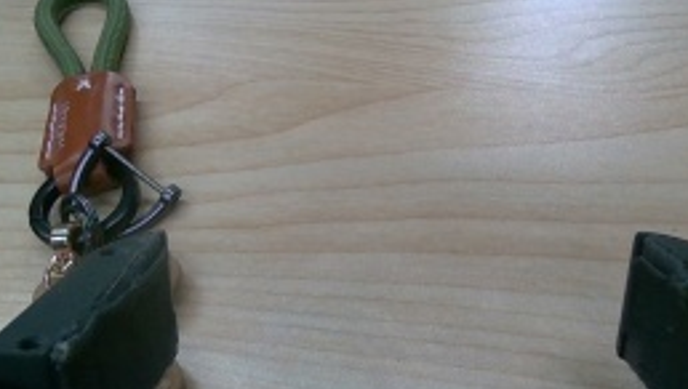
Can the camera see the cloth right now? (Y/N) N
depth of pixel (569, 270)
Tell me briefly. Estimated at 4.8 in.
